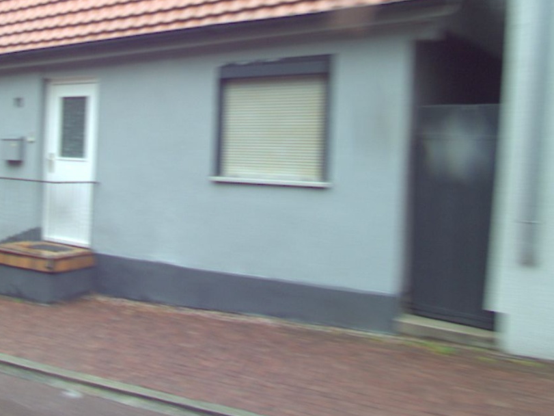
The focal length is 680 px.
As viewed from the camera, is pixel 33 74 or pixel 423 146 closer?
pixel 423 146

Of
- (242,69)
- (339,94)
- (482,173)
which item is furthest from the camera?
(242,69)

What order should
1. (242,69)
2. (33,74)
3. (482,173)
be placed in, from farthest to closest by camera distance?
(33,74) → (242,69) → (482,173)

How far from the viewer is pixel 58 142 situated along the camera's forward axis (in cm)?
833

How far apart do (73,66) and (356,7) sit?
3.68 m

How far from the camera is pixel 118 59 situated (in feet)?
25.2

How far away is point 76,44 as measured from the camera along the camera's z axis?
25.0 ft

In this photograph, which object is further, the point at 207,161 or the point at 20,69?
the point at 20,69

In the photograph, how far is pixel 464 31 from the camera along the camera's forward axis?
682cm

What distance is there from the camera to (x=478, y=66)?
26.8 ft

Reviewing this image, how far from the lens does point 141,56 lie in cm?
747

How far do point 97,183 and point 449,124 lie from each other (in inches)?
155

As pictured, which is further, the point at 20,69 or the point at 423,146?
the point at 20,69

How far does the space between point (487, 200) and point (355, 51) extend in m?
1.64

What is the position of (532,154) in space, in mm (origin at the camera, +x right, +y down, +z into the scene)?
(1856, -397, 5616)

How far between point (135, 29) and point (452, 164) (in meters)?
3.59

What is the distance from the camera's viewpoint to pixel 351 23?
20.0 ft

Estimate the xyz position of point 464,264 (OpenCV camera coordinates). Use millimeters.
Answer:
(1485, 440, 6102)

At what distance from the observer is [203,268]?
7099 mm

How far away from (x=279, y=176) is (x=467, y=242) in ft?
5.73

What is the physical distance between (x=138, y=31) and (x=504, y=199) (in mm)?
3991

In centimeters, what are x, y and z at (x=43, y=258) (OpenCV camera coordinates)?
(-258, 57, 730)

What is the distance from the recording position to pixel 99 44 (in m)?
7.40
